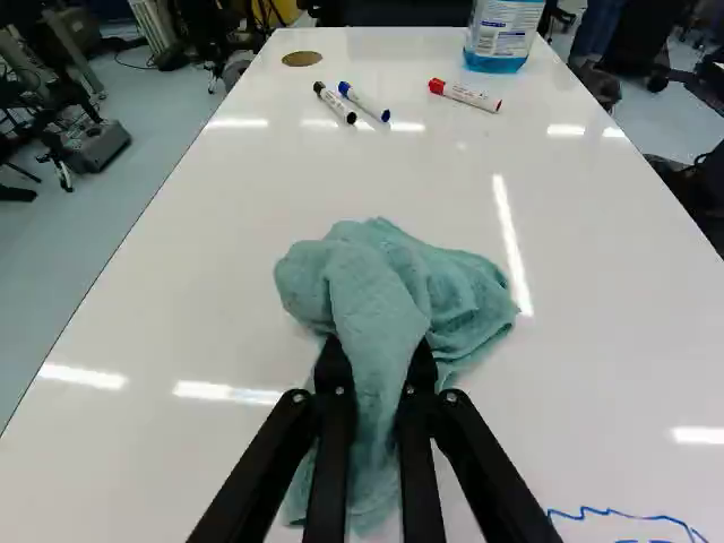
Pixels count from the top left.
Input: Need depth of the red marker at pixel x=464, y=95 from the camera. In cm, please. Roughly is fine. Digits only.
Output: 41
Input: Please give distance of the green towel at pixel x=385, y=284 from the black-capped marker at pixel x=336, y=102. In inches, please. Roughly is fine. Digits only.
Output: 14
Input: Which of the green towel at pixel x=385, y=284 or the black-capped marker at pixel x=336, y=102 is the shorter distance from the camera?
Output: green towel
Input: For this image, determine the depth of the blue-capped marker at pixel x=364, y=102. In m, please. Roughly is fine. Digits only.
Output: 0.40
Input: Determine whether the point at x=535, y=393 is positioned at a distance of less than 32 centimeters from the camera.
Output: Yep
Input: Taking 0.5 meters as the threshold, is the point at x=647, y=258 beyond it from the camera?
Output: Nope
